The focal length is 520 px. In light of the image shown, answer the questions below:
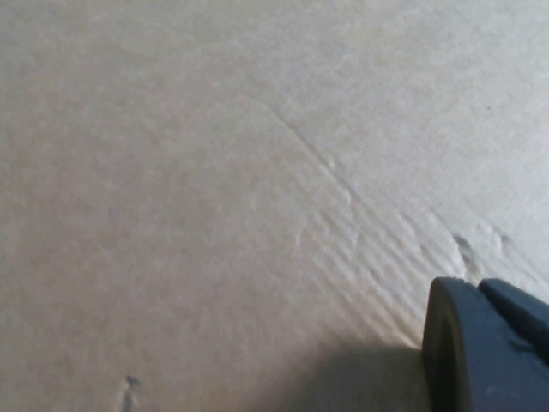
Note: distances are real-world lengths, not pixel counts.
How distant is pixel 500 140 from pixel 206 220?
0.10 metres

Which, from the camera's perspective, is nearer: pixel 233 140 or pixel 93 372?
pixel 93 372

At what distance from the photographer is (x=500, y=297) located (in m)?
0.10

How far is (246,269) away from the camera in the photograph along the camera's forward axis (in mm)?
131

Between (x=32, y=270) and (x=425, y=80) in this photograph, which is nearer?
(x=32, y=270)

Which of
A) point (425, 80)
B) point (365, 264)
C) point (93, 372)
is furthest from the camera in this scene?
point (425, 80)

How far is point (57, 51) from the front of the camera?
155 millimetres

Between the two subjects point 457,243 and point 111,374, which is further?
point 457,243

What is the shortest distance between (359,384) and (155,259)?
57mm

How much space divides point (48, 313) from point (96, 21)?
0.311 ft

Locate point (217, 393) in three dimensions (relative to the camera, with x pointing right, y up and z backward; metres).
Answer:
(-0.013, -0.040, -0.115)

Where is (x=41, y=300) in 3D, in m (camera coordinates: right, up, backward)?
(-0.052, -0.020, -0.118)

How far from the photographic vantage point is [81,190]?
13.3 cm

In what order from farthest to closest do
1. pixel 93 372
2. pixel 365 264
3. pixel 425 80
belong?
pixel 425 80 > pixel 365 264 > pixel 93 372

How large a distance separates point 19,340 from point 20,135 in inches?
2.17

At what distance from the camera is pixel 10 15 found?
0.519 ft

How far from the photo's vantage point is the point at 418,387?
0.406ft

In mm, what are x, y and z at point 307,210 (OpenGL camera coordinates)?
(9, 0, -143)

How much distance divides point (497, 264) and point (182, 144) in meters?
0.09

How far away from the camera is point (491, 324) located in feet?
0.31

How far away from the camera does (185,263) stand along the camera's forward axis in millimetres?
128

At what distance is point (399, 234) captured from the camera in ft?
0.48

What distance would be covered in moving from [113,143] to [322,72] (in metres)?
0.07
